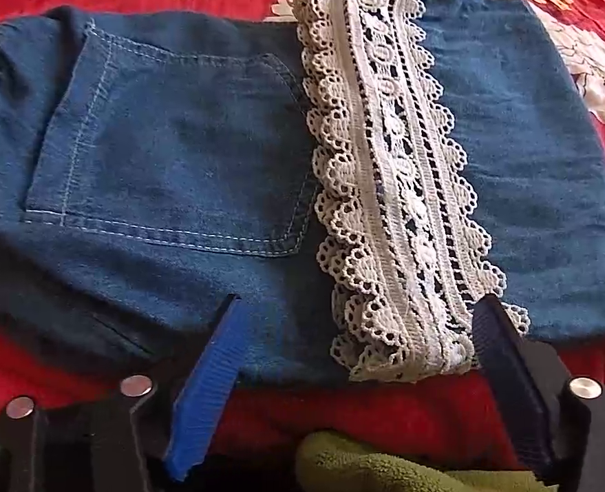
Which is closest to the camera between the surface at (561, 127) and the surface at (354, 209)? -> surface at (354, 209)
Determine the additional camera distance of the surface at (267, 25) over the blue denim pants at pixel (194, 167). Report lengths in cm. -> 4.0
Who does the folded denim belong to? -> The photo can't tell me who owns it.
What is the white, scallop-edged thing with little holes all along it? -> A strip of lace trim
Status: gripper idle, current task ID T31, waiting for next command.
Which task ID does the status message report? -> Task ID T31
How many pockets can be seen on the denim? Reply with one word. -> One
So is the surface at (323, 365) further from the camera than 7.9 centimeters, would you say? Reply YES or NO. -> YES
How far is it from the blue denim pants at pixel (194, 167) over to the surface at (146, 63)? Report lengths in cm. -> 6.0
